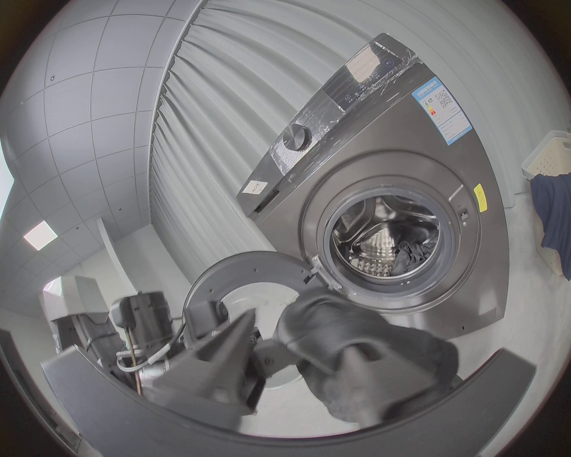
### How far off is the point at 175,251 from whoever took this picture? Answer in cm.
293.1 cm.

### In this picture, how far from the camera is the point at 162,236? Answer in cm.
317.4 cm.

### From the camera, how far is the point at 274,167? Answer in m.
0.369 m.

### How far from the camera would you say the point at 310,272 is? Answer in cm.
42.1 cm.

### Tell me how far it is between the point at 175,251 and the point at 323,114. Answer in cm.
374.1 cm.

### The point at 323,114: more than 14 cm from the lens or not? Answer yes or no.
Yes.

